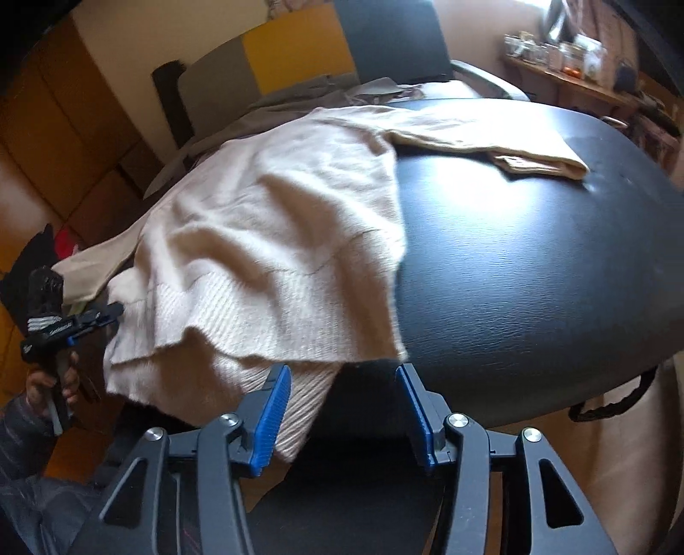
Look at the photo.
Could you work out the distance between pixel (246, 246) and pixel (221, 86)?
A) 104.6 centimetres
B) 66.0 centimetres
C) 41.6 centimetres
A

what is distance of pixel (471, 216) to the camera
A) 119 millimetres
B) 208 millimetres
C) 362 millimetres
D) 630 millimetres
B

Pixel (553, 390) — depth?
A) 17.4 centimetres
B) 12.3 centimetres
B

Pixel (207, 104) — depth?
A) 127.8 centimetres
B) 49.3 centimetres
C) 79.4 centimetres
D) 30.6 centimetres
C

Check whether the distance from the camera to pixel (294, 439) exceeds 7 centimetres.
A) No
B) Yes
B

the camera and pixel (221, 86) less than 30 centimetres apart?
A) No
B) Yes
A

